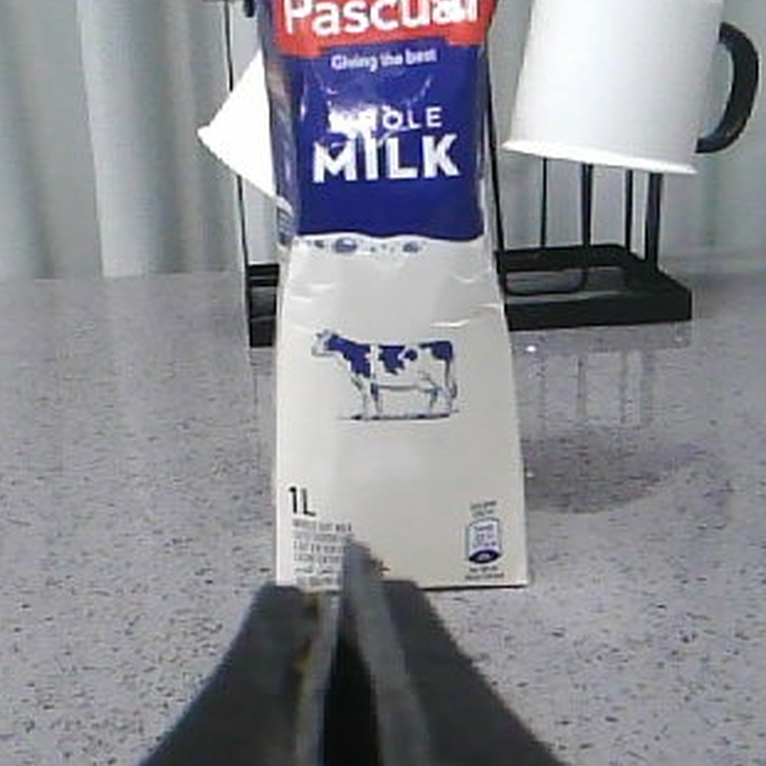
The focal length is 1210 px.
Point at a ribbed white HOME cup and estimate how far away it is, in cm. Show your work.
Position in the image: (618, 53)
Edges: (527, 49), (707, 82)
Span in the image = sqrt((707 - 527)^2 + (82 - 49)^2) = 183 px
Actual span ≈ 8.4 cm
Depth = focal length * actual span / span in the image = 1210 * 8.4 / 183 = 55.5 cm
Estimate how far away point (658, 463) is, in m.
0.443
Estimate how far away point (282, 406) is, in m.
0.336
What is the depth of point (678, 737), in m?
0.284
